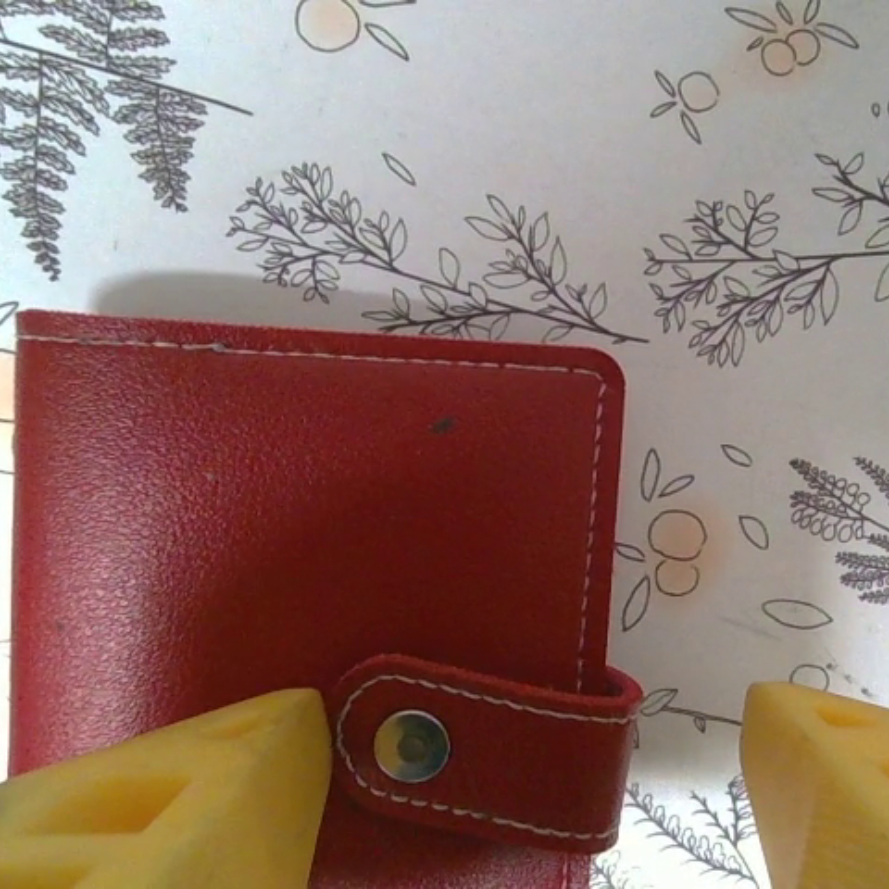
What's the depth to the metal snap button at pixel [415, 745]? 8.4 cm
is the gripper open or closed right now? it's open
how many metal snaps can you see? just one
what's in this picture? a red leather wallet-like item with a snap strap lies on a white surface printed with plants and fruit, with two yellow gripper fingers at the bottom edge.
How far should you strafe to line up with the metal snap button at pixel [415, 745]? 1.4 cm to the left
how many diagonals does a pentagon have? a pentagon has five diagonals.
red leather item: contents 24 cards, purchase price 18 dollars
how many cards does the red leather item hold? 24 cards
